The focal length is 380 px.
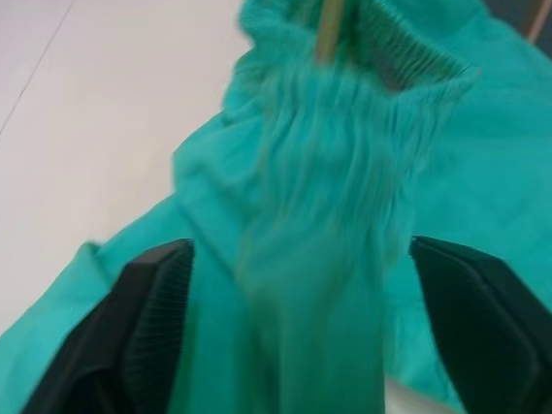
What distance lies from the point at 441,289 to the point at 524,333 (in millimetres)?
24

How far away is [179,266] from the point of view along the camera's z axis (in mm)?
89

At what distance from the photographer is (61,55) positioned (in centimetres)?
36.2

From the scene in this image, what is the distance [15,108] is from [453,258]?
1.189ft

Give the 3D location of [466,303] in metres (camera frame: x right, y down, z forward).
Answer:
(0.038, 0.019, 0.076)

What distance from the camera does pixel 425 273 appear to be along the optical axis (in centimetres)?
9.4

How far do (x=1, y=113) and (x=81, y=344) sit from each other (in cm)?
33.9

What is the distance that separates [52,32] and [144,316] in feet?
1.427

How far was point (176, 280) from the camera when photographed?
0.085 m

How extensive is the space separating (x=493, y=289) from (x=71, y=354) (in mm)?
73

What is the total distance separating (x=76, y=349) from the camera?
6.0cm

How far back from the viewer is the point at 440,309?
0.087 m

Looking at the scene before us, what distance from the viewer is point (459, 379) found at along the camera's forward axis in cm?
7.8

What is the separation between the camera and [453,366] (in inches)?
3.15

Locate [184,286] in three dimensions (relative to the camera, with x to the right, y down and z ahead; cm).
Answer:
(-2.2, 1.9, 9.2)

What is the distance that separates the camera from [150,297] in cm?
7.0

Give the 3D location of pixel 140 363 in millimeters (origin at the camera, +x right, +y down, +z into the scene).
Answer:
(-23, 27, 64)
